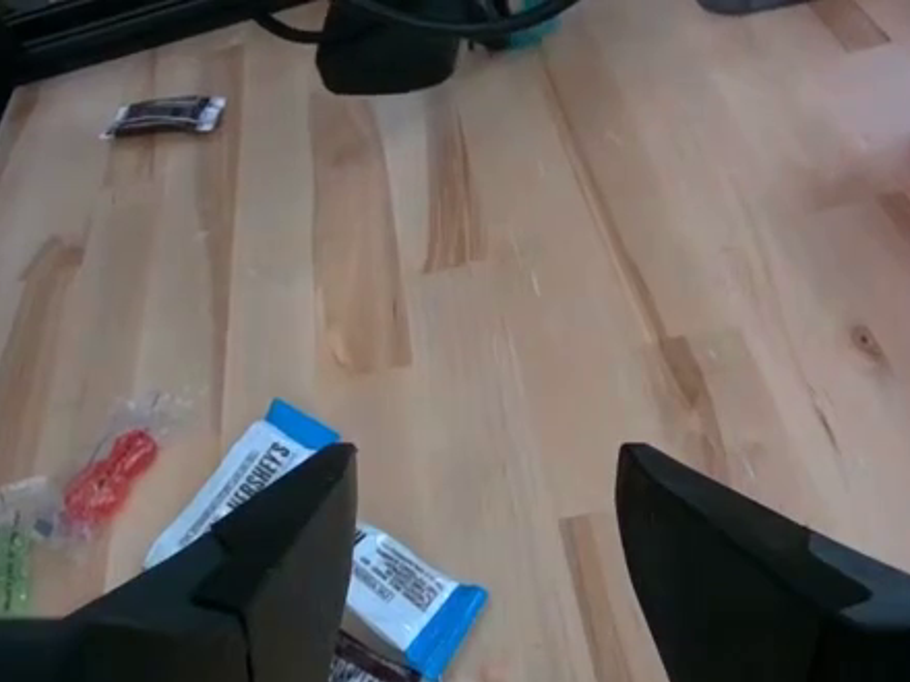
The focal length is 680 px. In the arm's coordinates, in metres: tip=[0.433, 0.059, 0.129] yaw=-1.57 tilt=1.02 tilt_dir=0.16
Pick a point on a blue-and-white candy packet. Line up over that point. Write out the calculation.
Blue-and-white candy packet: pixel (412, 602)
Spot straight below the gripper: (573, 668)
Offset right in the picture ≈ -0.049 m
Offset up in the picture ≈ 0.019 m
Picture right, in the arm's axes = (cos(yaw), sin(yaw)) = (cos(-1.57), sin(-1.57)) = (0.001, -1.000)
Picture up, in the arm's axes = (-sin(yaw), cos(yaw)) = (1.000, 0.001)
Move = offset right × picture right + offset up × picture up = -0.049 × (0.001, -1.000) + 0.019 × (1.000, 0.001) = (0.019, 0.049) m
New position = tip + move = (0.433, 0.059) + (0.019, 0.049) = (0.452, 0.108) m
Distance to move = √(0.019² + 0.049²) = 0.053 m
Lined up already (within 0.02 m)? 0.053 ≥ 0.02, so no
